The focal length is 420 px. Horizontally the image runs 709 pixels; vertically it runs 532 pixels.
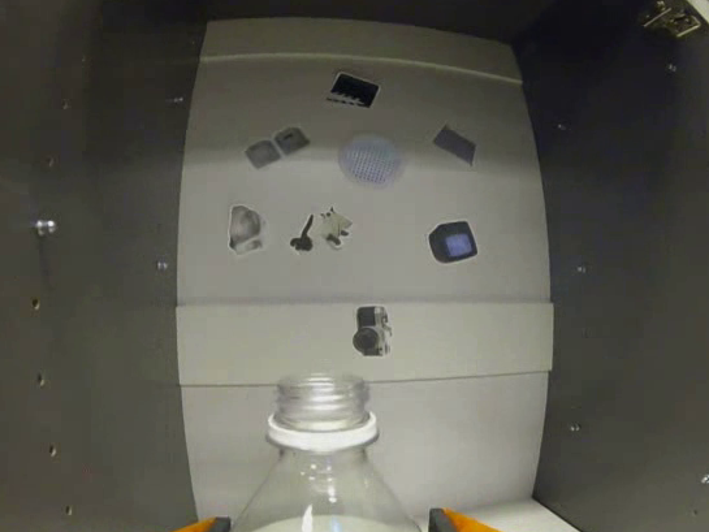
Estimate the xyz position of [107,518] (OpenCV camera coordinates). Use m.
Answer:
(-0.141, 0.156, 0.163)

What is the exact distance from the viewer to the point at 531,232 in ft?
1.255

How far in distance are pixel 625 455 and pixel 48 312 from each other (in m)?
0.390

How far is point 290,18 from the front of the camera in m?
0.385

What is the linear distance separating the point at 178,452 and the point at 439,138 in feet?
1.303

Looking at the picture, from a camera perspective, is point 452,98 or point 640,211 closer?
point 640,211

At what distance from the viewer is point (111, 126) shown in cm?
21.6

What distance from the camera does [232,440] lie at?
1.002 feet

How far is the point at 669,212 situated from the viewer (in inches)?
9.06

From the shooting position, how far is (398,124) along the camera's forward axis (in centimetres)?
38.1

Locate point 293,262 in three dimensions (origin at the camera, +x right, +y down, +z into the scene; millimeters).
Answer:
(-50, -4, 342)

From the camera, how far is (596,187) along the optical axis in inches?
12.20

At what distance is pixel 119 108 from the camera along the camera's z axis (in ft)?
0.727

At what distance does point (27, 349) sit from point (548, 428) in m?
0.417

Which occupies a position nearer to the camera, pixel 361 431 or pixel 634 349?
pixel 361 431

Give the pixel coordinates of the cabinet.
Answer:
(20, 289)

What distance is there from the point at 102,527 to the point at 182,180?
31.2 cm
